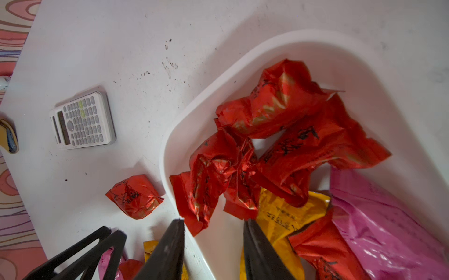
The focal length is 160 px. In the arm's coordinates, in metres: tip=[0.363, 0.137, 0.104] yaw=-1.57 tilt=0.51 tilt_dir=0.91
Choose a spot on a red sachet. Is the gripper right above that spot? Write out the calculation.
Red sachet: pixel (286, 97)
Where the gripper would land: (242, 191)
Error right in the image ≈ 0.031 m
Error up in the image ≈ 0.075 m
Image right, in the arm's axes = (cos(yaw), sin(yaw)) = (cos(-1.57), sin(-1.57)) = (0.001, -1.000)
Image up, in the arm's axes = (-sin(yaw), cos(yaw)) = (1.000, 0.001)
Move = error right * image right + error up * image up = 0.031 * (0.001, -1.000) + 0.075 * (1.000, 0.001) = (0.075, -0.031) m
Goal = tip + move = (0.363, 0.137) + (0.075, -0.031) = (0.438, 0.106) m
Distance to move = sqrt(0.075^2 + (-0.031)^2) = 0.081 m
Lined up (within 0.02 m)? 0.081 >= 0.02, so no
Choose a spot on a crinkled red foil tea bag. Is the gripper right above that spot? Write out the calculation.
Crinkled red foil tea bag: pixel (220, 160)
Where the gripper would land: (242, 191)
Error right in the image ≈ -0.016 m
Error up in the image ≈ 0.028 m
Image right, in the arm's axes = (cos(yaw), sin(yaw)) = (cos(-1.57), sin(-1.57)) = (0.001, -1.000)
Image up, in the arm's axes = (-sin(yaw), cos(yaw)) = (1.000, 0.001)
Move = error right * image right + error up * image up = -0.016 * (0.001, -1.000) + 0.028 * (1.000, 0.001) = (0.028, 0.016) m
Goal = tip + move = (0.363, 0.137) + (0.028, 0.016) = (0.391, 0.153) m
Distance to move = sqrt(0.028^2 + 0.016^2) = 0.032 m
Lined up (within 0.02 m)? 0.032 >= 0.02, so no
